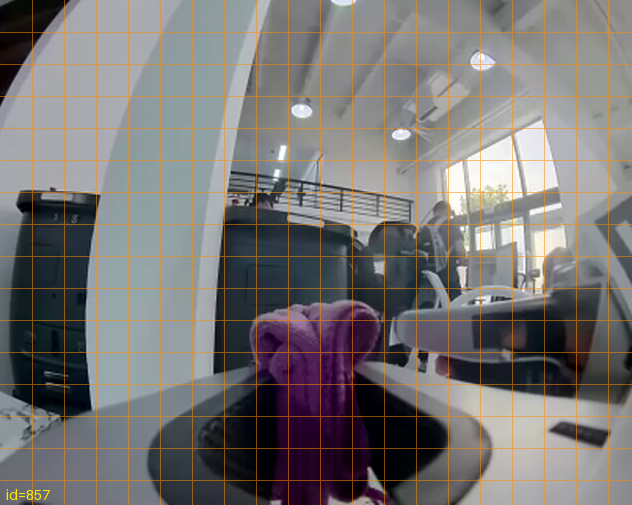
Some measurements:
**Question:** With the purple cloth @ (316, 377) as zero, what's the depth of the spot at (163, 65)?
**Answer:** 28.6 cm.

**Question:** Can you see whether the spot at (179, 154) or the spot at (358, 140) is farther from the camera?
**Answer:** The spot at (358, 140).

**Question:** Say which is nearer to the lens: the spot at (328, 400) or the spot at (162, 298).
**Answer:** The spot at (328, 400).

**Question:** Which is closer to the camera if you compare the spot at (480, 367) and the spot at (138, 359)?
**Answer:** The spot at (480, 367).

